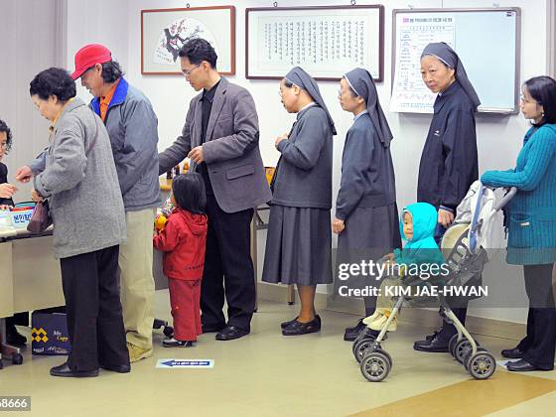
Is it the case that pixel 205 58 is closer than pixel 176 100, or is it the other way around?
pixel 205 58

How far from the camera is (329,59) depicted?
261 inches

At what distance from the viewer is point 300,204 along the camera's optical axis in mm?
5876

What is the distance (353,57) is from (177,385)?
8.60ft

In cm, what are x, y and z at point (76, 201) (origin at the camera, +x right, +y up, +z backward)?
(-94, 3, -479)

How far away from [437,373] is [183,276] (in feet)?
4.77

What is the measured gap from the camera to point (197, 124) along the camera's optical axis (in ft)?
19.3

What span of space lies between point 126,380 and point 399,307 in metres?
1.38

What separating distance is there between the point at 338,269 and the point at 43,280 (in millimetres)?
1755

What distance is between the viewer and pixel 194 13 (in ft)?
24.1

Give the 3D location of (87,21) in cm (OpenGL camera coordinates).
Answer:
(-139, 137, -747)

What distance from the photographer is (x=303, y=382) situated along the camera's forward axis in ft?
16.3

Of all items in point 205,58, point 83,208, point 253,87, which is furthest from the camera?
point 253,87

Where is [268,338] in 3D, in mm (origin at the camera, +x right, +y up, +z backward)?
(-54, -748, -5898)

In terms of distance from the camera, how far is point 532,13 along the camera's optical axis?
225 inches

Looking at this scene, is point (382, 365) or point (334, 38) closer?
point (382, 365)

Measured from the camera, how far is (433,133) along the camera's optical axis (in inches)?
218

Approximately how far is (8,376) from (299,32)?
3.00m

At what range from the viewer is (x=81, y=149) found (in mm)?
4706

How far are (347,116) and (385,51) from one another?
489 millimetres

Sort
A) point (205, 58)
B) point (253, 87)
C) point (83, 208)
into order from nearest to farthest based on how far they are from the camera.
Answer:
point (83, 208) → point (205, 58) → point (253, 87)

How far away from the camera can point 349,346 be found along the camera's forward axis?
5.73 m
